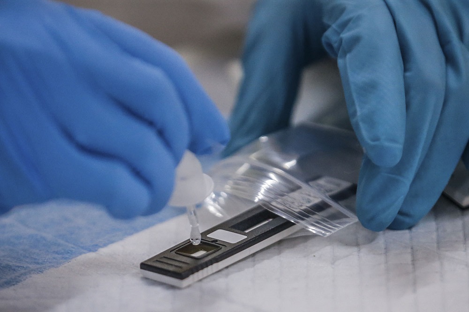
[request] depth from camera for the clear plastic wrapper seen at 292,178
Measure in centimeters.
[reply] About 22.2 centimeters.
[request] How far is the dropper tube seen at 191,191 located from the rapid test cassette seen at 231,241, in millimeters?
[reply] About 21 millimeters apart.
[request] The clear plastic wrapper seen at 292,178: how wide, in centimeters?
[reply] Approximately 4.3 centimeters.
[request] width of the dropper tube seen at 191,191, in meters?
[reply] Around 0.010 meters across.
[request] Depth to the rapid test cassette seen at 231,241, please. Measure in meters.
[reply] Roughly 0.201 meters.
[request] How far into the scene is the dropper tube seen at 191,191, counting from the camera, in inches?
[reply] 7.4 inches.
